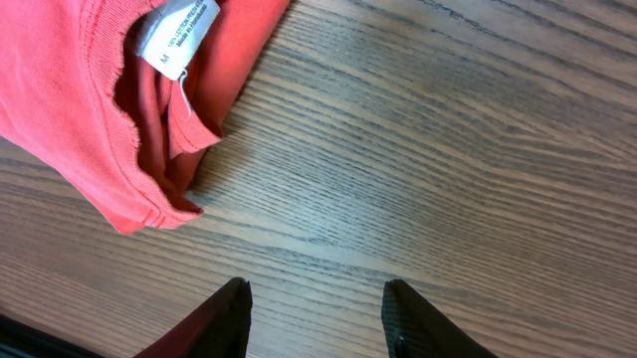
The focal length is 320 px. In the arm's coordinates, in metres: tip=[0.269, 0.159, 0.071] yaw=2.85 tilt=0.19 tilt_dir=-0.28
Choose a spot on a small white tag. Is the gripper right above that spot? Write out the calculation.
Small white tag: pixel (175, 26)
Spot straight below the gripper: (345, 182)
Gap right in the image: about -0.060 m
Gap up in the image: about 0.073 m
Image right, in the arm's axes = (cos(yaw), sin(yaw)) = (cos(2.85), sin(2.85)) = (-0.958, 0.287)
Image up, in the arm's axes = (-sin(yaw), cos(yaw)) = (-0.287, -0.958)
Move = gap right * image right + gap up * image up = -0.060 * (-0.958, 0.287) + 0.073 * (-0.287, -0.958) = (0.037, -0.087) m
Goal = tip + move = (0.269, 0.159) + (0.037, -0.087) = (0.306, 0.072) m
Distance to move = sqrt(0.037^2 + (-0.087)^2) = 0.095 m
Lined up (within 0.02 m)? 0.095 >= 0.02, so no
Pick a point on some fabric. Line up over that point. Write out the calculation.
Fabric: pixel (120, 167)
Spot straight below the gripper: (345, 182)
Gap right in the image: about -0.096 m
Gap up in the image: about 0.016 m
Image right, in the arm's axes = (cos(yaw), sin(yaw)) = (cos(2.85), sin(2.85)) = (-0.958, 0.287)
Image up, in the arm's axes = (-sin(yaw), cos(yaw)) = (-0.287, -0.958)
Move = gap right * image right + gap up * image up = -0.096 * (-0.958, 0.287) + 0.016 * (-0.287, -0.958) = (0.087, -0.043) m
Goal = tip + move = (0.269, 0.159) + (0.087, -0.043) = (0.356, 0.116) m
Distance to move = sqrt(0.087^2 + (-0.043)^2) = 0.097 m
Lined up before moving (within 0.02 m)? 0.097 >= 0.02, so no
